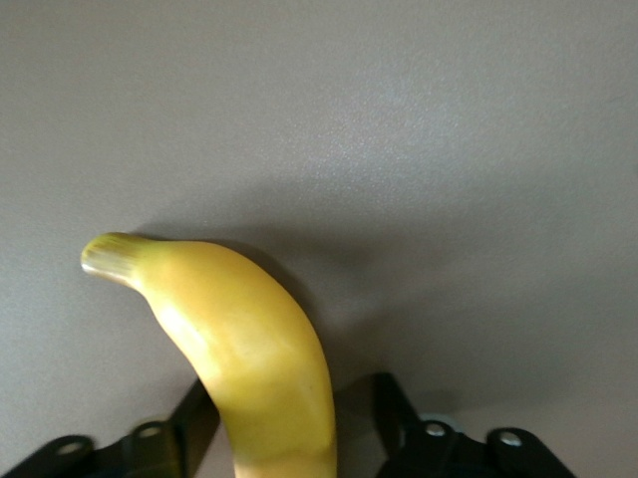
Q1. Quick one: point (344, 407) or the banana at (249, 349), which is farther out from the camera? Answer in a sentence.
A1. Point (344, 407) is the farther one.

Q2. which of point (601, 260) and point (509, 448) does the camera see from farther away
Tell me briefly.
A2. Probably point (601, 260).

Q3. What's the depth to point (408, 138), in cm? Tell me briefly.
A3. Somewhere near 13.5cm.

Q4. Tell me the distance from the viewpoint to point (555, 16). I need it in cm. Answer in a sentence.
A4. Its depth is about 12.7cm.

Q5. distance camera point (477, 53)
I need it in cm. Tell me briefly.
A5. 13.0cm, roughly.

